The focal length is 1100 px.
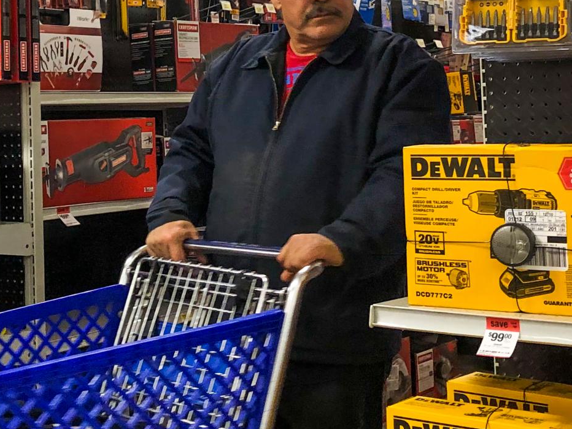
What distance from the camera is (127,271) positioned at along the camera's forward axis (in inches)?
97.0

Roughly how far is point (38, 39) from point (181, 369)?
5.93 ft

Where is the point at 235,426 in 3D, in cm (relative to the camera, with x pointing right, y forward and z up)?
(-9, 201, -39)

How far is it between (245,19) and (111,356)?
379 cm

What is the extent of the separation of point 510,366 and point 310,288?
0.52 metres

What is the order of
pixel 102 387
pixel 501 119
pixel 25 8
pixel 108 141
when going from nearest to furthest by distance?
1. pixel 102 387
2. pixel 501 119
3. pixel 25 8
4. pixel 108 141

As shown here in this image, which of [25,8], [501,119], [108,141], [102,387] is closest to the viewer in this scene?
[102,387]

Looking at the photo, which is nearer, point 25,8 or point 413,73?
point 413,73

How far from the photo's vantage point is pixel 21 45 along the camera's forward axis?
3323 millimetres

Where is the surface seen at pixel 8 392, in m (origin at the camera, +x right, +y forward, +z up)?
(-0.45, 1.74, -0.29)

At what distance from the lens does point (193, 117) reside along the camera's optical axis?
2.90 meters

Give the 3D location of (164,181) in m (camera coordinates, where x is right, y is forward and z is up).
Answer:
(-0.31, 2.83, 0.08)

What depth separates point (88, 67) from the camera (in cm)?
402

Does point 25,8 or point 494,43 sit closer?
point 494,43

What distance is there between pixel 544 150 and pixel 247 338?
2.04 ft

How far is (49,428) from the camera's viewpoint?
5.83ft

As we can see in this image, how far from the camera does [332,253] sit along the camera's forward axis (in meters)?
2.23

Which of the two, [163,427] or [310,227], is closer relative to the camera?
[163,427]

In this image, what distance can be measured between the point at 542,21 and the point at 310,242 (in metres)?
0.60

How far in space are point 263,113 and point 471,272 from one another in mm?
876

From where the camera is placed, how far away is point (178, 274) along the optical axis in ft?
8.11

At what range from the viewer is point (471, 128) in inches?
242

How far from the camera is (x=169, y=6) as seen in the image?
490 cm
